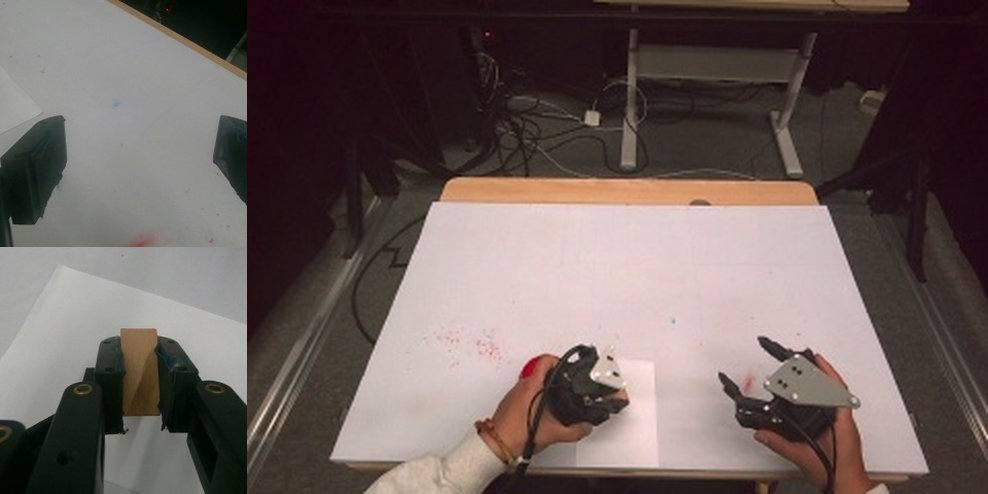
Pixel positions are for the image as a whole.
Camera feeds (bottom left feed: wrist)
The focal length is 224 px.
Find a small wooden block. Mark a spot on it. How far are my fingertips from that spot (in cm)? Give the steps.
Where the fingertips would meet: pixel (135, 360), depth ≈ 10.8 cm
Small wooden block: pixel (139, 370), depth ≈ 9.9 cm
Forward = object depth − fingertip depth = 9.9 − 10.8 = -0.9 cm
Right of the fingertips ≈ 0.1 cm
Down from the fingertips ≈ 0.5 cm
Total distance = √(forward² + right² + down²) = √((-0.9)² + 0.1² + 0.5²) = 1.0 cm
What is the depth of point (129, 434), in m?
0.12
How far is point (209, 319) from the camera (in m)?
0.14
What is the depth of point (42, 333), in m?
0.13
